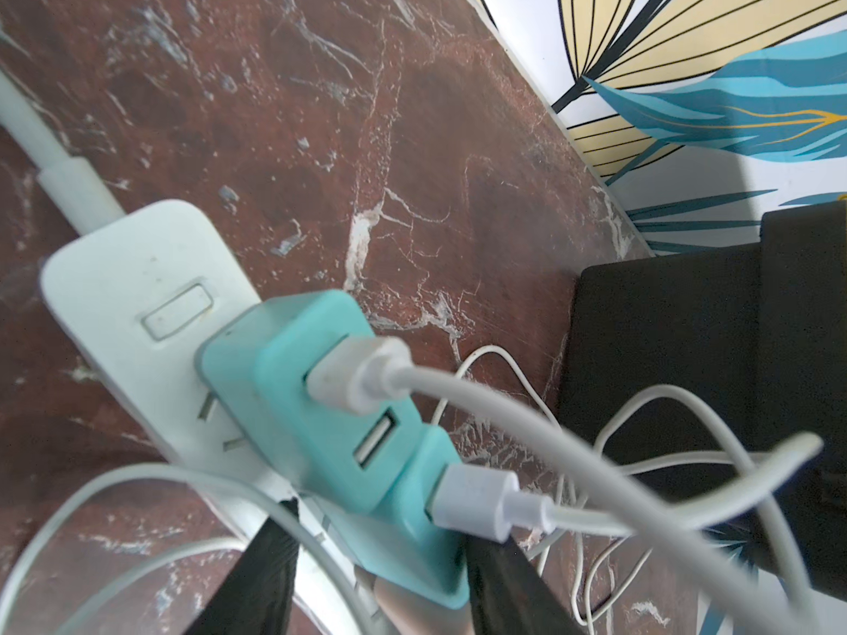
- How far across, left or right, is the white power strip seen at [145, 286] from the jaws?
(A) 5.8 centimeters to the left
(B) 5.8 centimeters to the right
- A
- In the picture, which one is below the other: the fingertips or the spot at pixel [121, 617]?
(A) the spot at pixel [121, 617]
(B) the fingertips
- A
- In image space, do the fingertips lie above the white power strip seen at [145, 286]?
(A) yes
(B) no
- B
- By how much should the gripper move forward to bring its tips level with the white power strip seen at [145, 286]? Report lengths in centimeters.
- 2.2 centimeters
